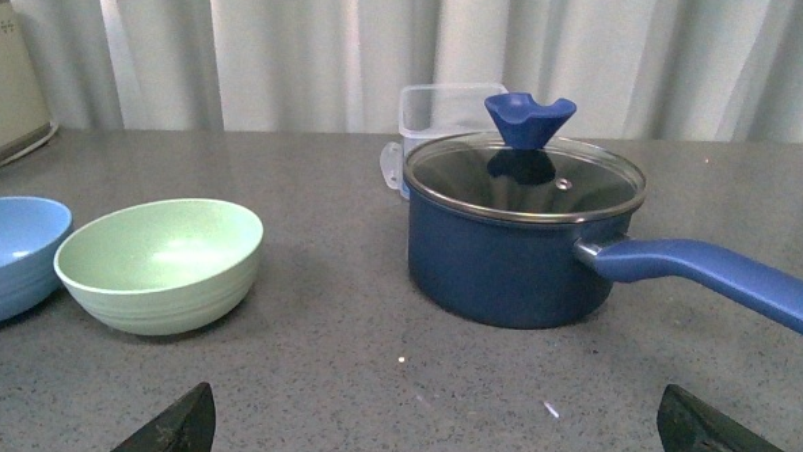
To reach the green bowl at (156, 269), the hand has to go left.
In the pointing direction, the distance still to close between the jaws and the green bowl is 29 centimetres.
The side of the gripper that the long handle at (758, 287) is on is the right.
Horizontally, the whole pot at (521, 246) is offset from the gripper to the right.
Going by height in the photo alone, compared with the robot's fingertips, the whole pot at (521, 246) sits higher.
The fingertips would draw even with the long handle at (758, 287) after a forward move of 14 centimetres.
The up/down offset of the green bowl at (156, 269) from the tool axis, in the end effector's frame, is 14 centimetres down.
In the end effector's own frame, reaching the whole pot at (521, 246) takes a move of 8 centimetres right, 8 centimetres down and 23 centimetres forward.
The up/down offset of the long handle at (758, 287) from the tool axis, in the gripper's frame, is 6 centimetres down.
